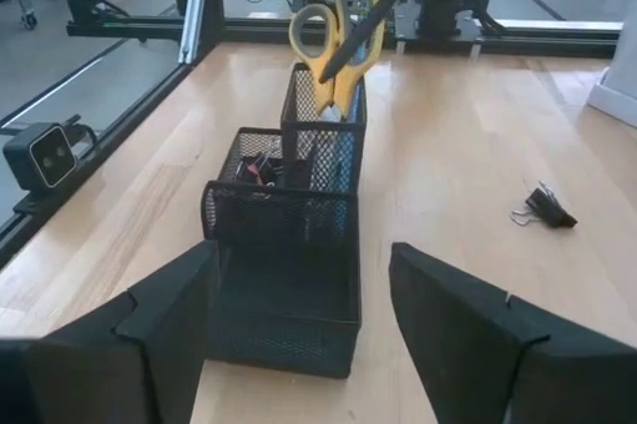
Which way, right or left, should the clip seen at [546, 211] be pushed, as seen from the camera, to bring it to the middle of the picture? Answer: left
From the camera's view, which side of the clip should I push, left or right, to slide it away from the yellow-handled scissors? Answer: left
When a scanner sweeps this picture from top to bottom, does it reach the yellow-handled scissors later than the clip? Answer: no
